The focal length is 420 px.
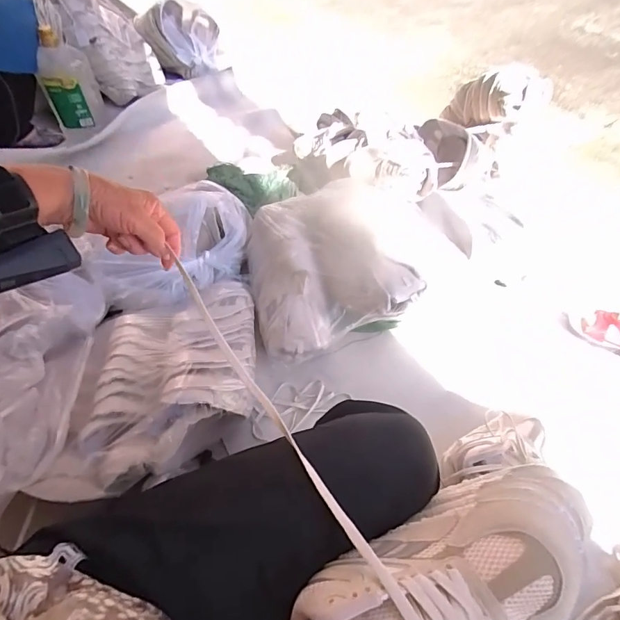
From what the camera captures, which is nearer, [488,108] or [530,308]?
[530,308]

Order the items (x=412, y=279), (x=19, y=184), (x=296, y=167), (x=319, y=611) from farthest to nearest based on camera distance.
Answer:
(x=296, y=167) > (x=412, y=279) > (x=19, y=184) > (x=319, y=611)

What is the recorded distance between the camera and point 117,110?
1.61m

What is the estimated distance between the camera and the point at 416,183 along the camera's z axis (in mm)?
1008

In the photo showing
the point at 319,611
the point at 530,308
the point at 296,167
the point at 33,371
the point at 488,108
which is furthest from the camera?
the point at 296,167

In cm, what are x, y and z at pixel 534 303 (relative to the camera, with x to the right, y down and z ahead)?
(52.1, -1.6, 97.3)

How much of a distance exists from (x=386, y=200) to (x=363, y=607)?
88.8 cm

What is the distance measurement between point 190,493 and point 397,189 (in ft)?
2.80

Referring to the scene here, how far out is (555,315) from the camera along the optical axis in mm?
958

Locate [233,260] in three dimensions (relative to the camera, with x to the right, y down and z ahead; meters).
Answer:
(-0.173, -0.111, 0.945)

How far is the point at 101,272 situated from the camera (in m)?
0.85

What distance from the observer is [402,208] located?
101.3 cm

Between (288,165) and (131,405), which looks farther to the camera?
(288,165)

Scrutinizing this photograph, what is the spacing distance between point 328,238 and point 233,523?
0.64m

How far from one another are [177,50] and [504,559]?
1940 millimetres

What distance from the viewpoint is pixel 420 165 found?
99.2cm

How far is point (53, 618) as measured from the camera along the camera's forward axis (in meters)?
0.22

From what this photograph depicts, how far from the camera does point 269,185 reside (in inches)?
48.57

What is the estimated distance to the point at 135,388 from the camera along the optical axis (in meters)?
0.68

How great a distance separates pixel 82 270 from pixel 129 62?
1.10 metres

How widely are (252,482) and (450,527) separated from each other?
6.18 inches

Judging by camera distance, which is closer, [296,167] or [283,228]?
[283,228]

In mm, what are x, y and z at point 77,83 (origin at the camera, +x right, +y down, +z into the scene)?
(-749, -730, 1344)
